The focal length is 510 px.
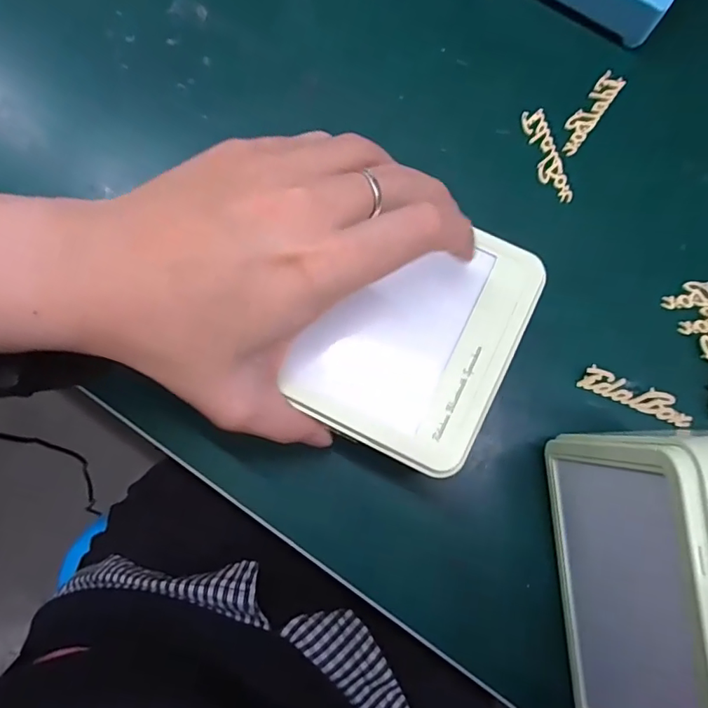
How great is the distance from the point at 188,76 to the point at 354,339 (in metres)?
0.195

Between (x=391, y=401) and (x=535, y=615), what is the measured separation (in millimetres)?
130

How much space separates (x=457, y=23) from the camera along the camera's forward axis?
299mm

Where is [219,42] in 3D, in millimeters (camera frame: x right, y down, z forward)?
(-78, -181, 297)

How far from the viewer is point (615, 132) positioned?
285 mm

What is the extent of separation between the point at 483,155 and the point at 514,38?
0.257ft

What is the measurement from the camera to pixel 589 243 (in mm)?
275

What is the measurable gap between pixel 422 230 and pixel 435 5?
213mm

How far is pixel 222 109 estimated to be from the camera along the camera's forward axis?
0.290 m

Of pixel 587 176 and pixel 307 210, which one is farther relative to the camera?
pixel 587 176

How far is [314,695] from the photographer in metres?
0.312

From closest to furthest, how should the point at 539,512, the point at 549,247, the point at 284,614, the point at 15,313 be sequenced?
the point at 15,313 < the point at 539,512 < the point at 549,247 < the point at 284,614

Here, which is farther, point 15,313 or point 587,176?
point 587,176

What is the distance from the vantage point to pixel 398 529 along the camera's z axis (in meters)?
0.261

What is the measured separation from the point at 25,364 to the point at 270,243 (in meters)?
0.107

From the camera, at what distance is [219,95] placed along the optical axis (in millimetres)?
292

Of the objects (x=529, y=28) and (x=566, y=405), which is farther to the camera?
(x=529, y=28)

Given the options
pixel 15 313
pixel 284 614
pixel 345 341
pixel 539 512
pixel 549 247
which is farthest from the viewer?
pixel 284 614

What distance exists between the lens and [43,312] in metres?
0.158

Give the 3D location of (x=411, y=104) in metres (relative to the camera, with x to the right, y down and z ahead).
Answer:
(0.033, -0.141, 0.289)

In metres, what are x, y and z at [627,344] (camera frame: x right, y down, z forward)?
(0.142, -0.005, 0.266)

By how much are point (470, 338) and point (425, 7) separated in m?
0.218

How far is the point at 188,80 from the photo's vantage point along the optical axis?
29.1cm
